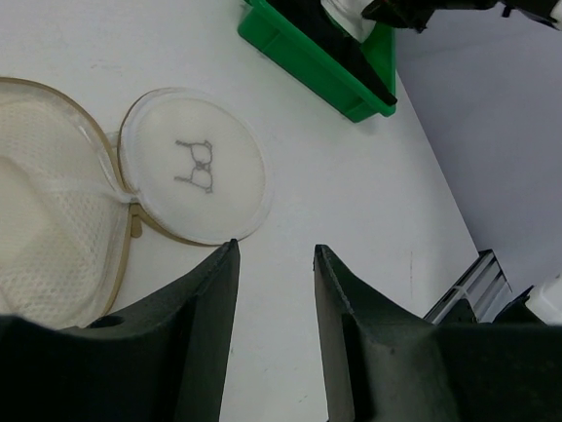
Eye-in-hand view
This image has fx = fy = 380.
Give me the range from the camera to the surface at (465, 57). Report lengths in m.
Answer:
0.672 m.
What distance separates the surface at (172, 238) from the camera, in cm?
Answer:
33.2 cm.
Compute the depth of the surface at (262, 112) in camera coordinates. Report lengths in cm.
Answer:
44.8 cm.
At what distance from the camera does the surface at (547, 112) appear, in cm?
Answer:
61.0 cm.
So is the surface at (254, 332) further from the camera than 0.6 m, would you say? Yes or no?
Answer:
No.
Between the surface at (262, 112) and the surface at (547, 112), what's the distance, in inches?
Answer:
19.4 in.
